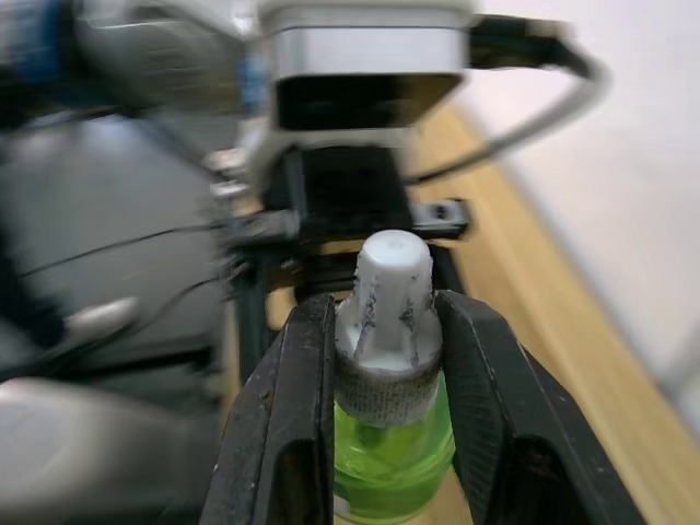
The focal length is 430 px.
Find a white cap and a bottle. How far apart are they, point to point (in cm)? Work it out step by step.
White cap: pixel (387, 325), depth ≈ 8.7 cm
Bottle: pixel (395, 443), depth ≈ 10.5 cm
Difference in the image plane ≈ 3.2 cm
Depth difference = 10.5 - 8.7 = 1.8 cm
Straight-line distance = sqrt(difference in the image plane^2 + depth difference^2) = sqrt(3.2^2 + 1.8^2) = 3.7 cm
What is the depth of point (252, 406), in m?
0.06
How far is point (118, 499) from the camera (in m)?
0.32
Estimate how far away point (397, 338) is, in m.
0.09
